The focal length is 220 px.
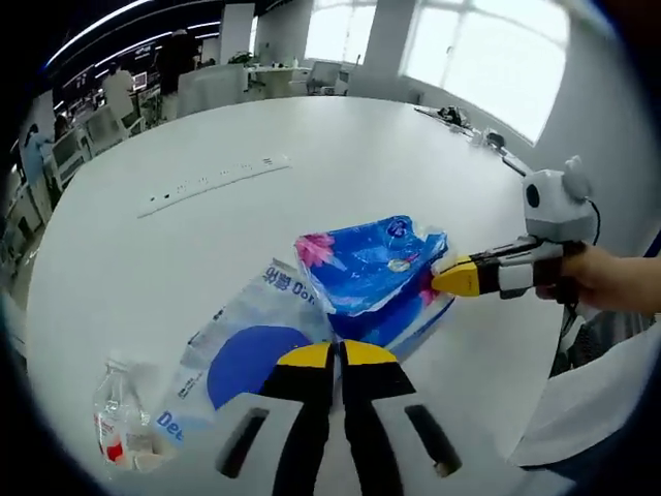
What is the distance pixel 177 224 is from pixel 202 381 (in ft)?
0.72

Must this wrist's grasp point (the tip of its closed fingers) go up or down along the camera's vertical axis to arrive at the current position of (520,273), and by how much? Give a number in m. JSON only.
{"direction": "up", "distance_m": 0.028}

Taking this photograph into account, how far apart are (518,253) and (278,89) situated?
3.54 metres

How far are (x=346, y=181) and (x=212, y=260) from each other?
0.827ft

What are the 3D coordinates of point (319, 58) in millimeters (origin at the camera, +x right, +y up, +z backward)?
(-325, 3406, -2867)

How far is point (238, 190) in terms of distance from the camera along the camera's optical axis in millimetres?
312

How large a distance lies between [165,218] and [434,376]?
403mm

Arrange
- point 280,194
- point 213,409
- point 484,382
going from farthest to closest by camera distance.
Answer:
point 280,194 → point 484,382 → point 213,409

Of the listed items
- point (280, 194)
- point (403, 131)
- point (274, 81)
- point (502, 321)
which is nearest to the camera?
point (502, 321)

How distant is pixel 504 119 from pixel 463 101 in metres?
0.47

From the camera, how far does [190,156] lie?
372mm

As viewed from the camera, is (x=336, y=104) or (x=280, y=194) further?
(x=336, y=104)

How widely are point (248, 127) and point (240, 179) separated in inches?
10.92

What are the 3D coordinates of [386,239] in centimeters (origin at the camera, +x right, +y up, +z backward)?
(4.4, 0.6, -19.0)

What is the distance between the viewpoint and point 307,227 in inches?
11.05

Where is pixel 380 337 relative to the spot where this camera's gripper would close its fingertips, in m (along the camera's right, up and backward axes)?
(0.034, -0.017, -0.025)

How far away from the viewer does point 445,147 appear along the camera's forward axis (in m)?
0.64

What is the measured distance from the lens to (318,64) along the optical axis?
217.0 centimetres

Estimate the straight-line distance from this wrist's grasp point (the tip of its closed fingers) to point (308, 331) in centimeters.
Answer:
7.0

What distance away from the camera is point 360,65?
2275mm

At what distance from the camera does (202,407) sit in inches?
4.51

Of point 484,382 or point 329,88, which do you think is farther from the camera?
point 329,88

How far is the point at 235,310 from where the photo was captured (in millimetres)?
179

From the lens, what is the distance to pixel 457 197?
1.334 ft

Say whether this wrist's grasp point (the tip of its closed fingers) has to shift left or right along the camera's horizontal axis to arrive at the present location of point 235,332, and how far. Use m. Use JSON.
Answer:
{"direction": "left", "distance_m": 0.087}

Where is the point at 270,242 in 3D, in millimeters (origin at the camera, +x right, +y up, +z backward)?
(-82, 4, -256)
